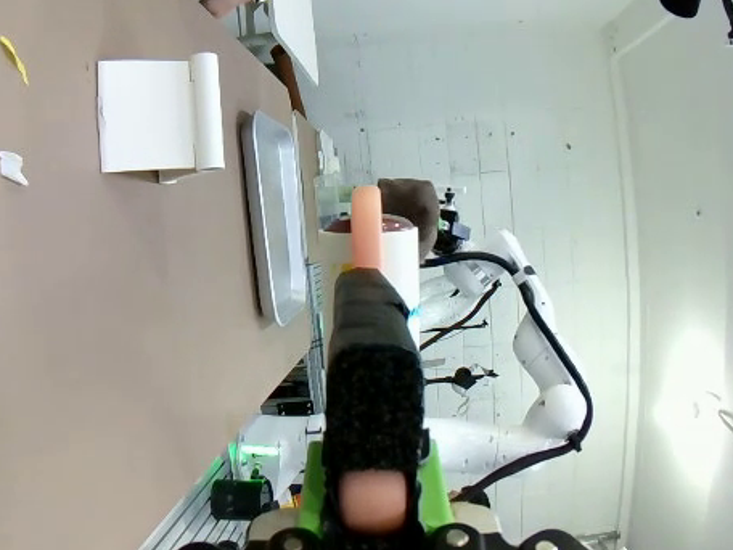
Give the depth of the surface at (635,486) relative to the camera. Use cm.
369.3 cm
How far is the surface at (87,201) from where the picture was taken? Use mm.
440 mm
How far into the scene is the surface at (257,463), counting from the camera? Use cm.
112.3 cm
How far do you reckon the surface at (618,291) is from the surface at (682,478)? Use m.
1.340 m
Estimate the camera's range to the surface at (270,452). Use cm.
112.3 cm
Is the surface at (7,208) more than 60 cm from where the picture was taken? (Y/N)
N
